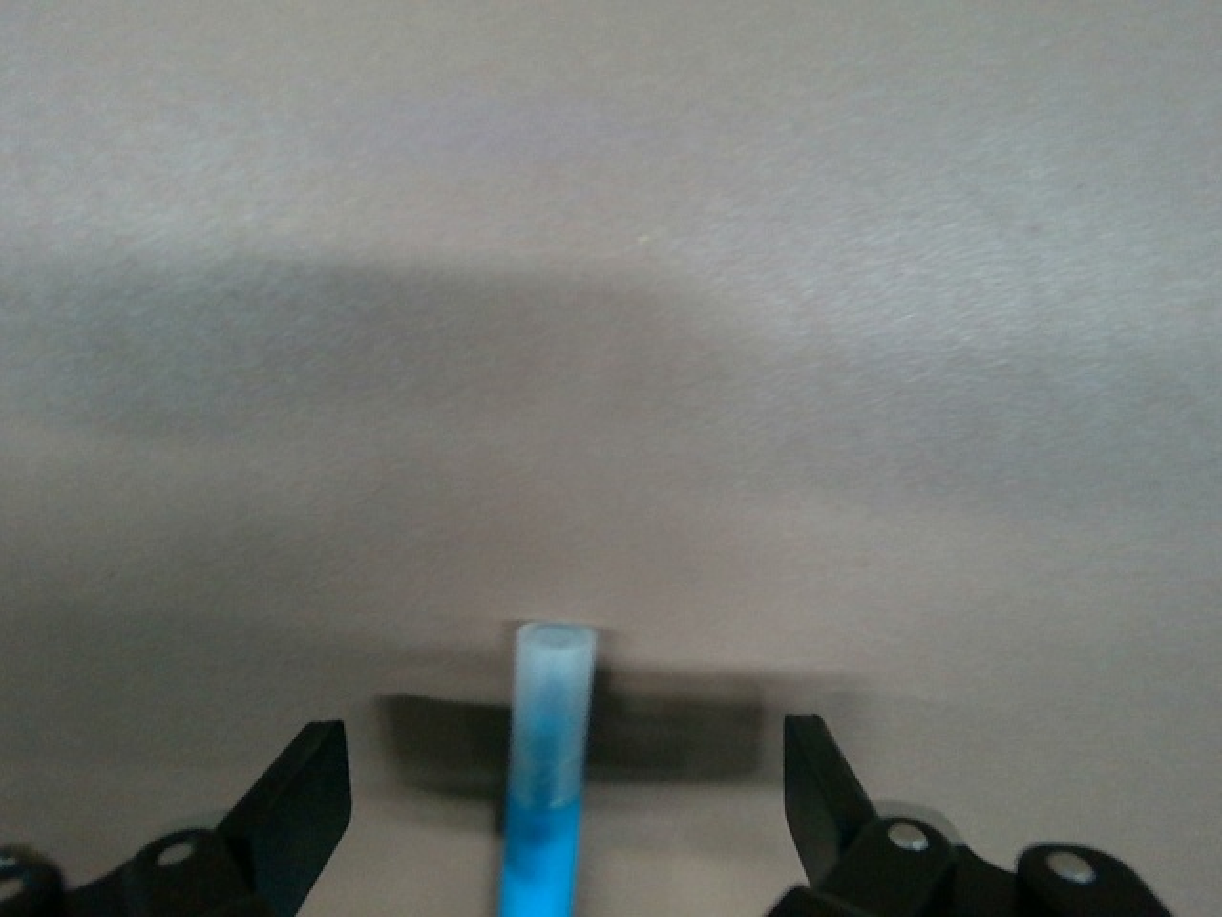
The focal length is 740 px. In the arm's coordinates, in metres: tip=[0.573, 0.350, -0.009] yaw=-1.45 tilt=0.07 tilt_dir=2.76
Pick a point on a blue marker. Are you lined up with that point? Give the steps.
Blue marker: at (554, 663)
Spot straight below the gripper: (566, 730)
Gap right in the picture: about 0.000 m
Gap up in the picture: about 0.023 m
Picture right, in the arm's axes = (cos(yaw), sin(yaw)) = (cos(-1.45), sin(-1.45)) = (0.121, -0.993)
Picture up, in the arm's axes = (-sin(yaw), cos(yaw)) = (0.993, 0.121)
Move = gap right * picture right + gap up * picture up = 0.000 * (0.121, -0.993) + 0.023 * (0.993, 0.121) = (0.023, 0.003) m
Goal = tip + move = (0.573, 0.350) + (0.023, 0.003) = (0.596, 0.353) m
Length of the move = sqrt(0.023^2 + 0.003^2) = 0.023 m
Lined up (within 0.02 m)? 0.023 >= 0.02, so no
